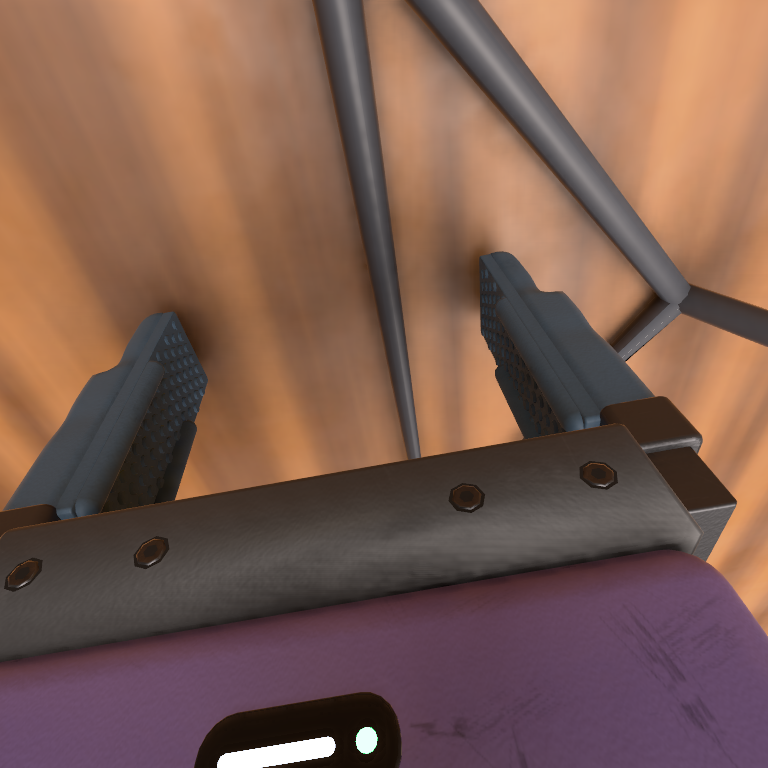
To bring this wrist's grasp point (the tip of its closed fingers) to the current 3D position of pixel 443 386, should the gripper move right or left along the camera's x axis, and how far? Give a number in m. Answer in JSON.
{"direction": "right", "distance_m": 0.039}

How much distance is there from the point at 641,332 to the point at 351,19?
0.437 ft

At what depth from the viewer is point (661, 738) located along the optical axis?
0.039 m

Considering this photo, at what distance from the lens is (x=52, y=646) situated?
0.055 meters

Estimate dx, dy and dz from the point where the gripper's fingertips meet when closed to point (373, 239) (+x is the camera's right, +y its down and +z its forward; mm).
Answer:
(13, -21, -19)

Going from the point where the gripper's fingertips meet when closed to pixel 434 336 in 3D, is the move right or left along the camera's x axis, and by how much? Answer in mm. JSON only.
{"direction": "right", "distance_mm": 34}

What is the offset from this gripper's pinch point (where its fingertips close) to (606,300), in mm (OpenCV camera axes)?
(96, -10, 15)

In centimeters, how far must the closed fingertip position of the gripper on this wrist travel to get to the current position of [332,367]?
2.6

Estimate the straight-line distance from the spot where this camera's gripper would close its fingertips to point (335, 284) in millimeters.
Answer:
12

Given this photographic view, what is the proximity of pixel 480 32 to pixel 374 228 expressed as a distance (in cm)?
5.0

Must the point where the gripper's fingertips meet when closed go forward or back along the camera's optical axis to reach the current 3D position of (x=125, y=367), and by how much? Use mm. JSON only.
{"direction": "back", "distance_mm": 32}

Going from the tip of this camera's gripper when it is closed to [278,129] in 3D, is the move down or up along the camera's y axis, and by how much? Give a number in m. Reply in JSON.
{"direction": "up", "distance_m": 0.047}

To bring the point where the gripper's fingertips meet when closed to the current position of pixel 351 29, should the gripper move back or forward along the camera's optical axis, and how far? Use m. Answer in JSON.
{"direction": "back", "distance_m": 0.049}

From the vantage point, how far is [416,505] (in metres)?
0.062

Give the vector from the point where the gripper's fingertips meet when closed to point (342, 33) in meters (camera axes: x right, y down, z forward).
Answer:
(0.007, -0.057, -0.048)

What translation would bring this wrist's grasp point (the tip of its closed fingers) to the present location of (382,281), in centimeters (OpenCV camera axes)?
(1.5, -1.1, -1.1)

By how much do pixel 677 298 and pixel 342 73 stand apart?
12.6cm

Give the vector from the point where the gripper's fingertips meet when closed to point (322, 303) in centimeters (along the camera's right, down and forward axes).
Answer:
(-0.5, -0.7, 0.5)

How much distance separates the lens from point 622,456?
6.4 centimetres

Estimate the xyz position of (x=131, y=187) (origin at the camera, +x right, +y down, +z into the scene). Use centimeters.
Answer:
(-7.0, -5.5, 12.8)
